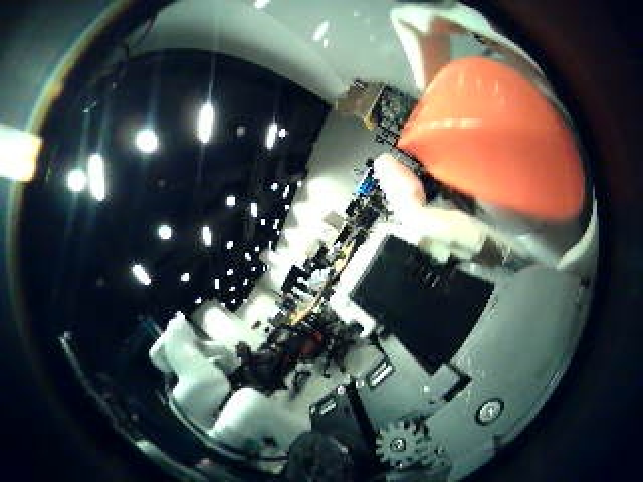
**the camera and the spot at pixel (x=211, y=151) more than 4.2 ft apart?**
yes

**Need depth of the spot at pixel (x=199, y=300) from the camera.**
Seen from the camera, the spot at pixel (x=199, y=300) lies at a depth of 15.3 ft.

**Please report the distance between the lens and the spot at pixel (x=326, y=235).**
The spot at pixel (x=326, y=235) appears at a camera distance of 21.2 ft.

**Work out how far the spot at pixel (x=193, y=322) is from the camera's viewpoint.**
The camera is separated from the spot at pixel (x=193, y=322) by 13.9 ft.

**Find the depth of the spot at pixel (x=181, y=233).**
From where the picture was taken, the spot at pixel (x=181, y=233) is about 9.4 ft away.

